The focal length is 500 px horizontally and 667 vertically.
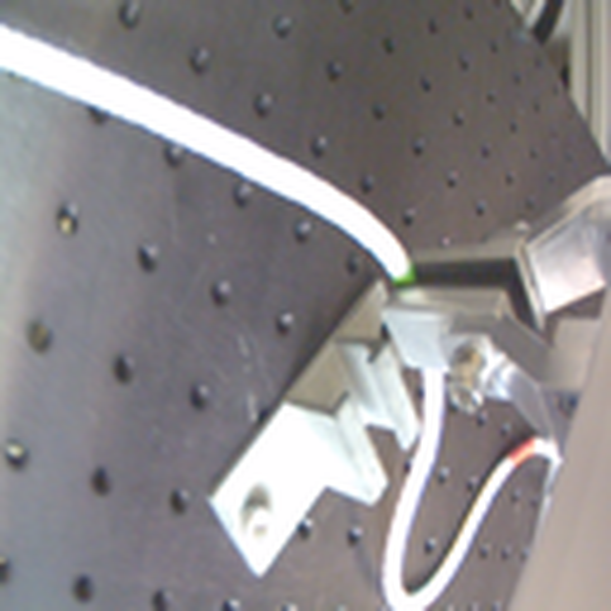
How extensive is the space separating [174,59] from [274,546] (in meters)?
0.115

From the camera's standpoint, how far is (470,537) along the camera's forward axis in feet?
0.716

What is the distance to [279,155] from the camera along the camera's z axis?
156 mm

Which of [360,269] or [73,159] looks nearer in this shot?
[73,159]

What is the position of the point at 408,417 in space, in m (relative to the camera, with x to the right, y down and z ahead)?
(0.033, 0.027, 0.153)

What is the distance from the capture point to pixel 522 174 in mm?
249

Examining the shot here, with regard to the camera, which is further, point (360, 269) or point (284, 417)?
point (360, 269)

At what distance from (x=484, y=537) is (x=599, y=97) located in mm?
327

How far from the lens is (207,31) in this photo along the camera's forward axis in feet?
0.463

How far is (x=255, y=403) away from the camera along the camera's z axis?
0.494 feet

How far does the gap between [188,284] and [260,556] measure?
2.62 inches

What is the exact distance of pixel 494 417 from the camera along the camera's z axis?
230mm

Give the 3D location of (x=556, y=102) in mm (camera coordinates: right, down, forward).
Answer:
(160, -95, 280)

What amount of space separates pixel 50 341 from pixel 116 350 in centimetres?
1.8

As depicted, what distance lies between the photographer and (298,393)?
15.7 cm

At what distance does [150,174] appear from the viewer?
0.131 m

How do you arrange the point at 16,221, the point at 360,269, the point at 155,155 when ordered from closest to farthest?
the point at 16,221
the point at 155,155
the point at 360,269
